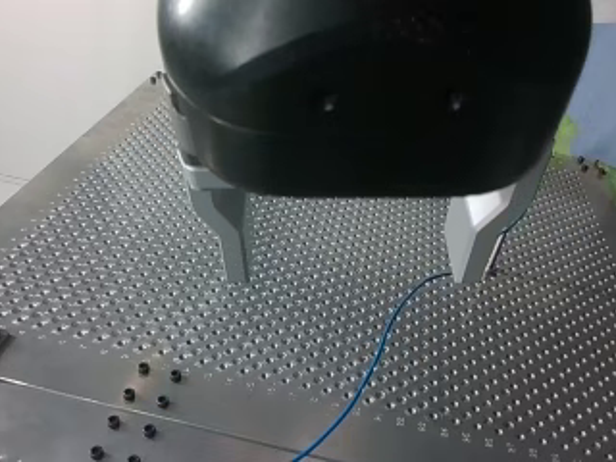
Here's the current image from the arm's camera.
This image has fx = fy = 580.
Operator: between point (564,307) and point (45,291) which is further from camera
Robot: point (564,307)
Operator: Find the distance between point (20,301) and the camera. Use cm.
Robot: 57.6cm
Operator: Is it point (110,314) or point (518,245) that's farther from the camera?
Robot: point (518,245)
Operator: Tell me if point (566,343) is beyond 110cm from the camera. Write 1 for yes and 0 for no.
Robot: 0
